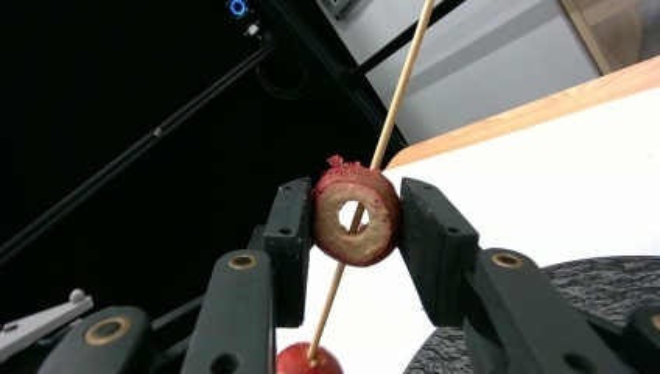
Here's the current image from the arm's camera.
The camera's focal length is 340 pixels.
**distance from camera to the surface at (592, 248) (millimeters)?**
207 millimeters.

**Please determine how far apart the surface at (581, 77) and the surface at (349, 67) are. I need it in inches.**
They're about 34.4 inches apart.

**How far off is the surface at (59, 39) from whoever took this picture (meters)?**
It's 1.030 meters away.

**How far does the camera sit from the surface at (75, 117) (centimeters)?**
Looks like 103.1 centimeters.

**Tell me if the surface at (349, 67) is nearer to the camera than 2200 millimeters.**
yes

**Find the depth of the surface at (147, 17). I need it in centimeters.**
I'd say 117.5 centimeters.

